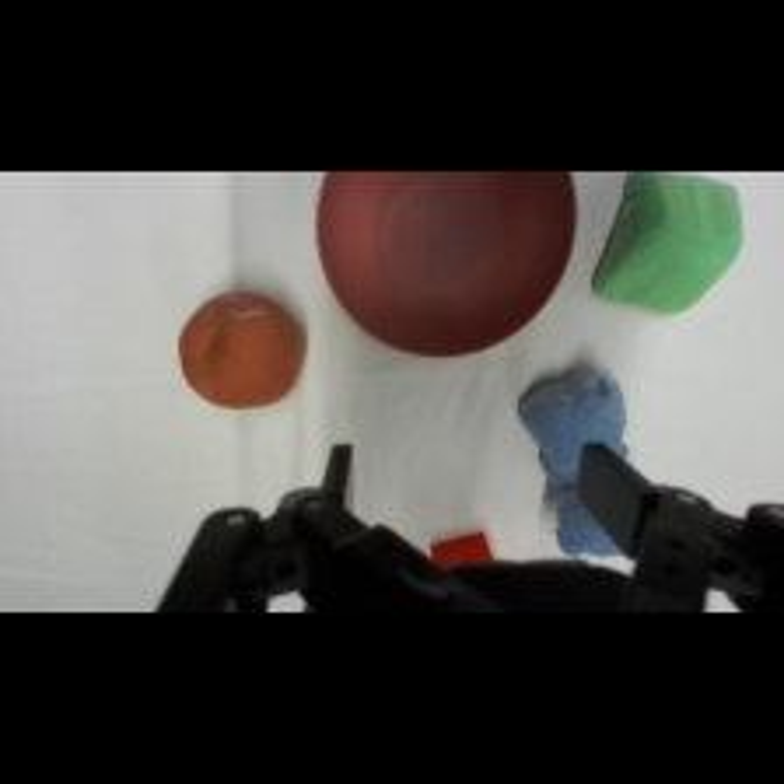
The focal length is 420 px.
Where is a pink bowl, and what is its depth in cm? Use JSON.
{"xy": [446, 257], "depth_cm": 34.5}
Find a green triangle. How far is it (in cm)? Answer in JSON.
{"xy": [666, 239], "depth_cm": 29.3}
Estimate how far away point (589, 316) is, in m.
0.36
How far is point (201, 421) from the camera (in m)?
0.39
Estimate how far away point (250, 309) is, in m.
0.31
